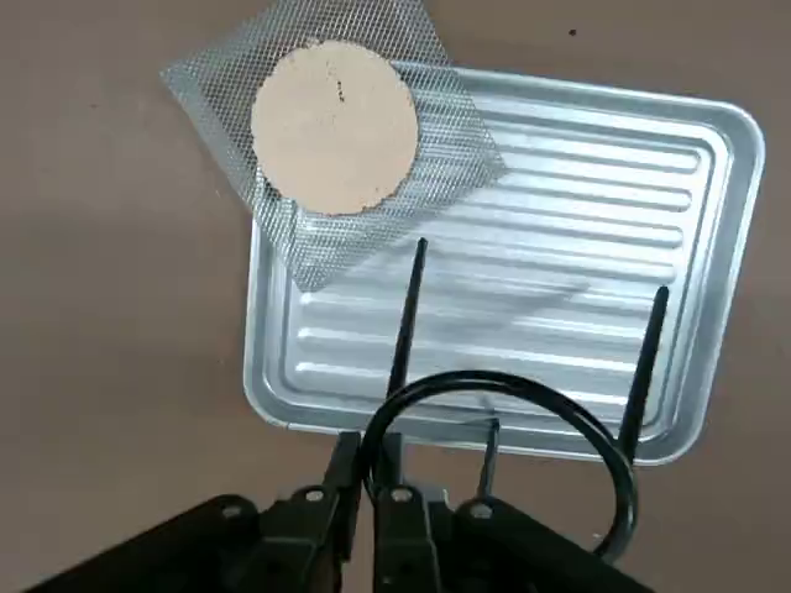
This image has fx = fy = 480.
1. side-to-side offset of the ridged silver tray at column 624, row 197 from fingertips
Use cm. Digits only. Count right as positive.
+12.8
2. Would the jaws have to travel up or down in the wrist-cam image to be aimed directly at the ridged silver tray?
up
3. By how much should the gripper move forward to bring its tips level with the ridged silver tray, in cm? Digits only.
11.5
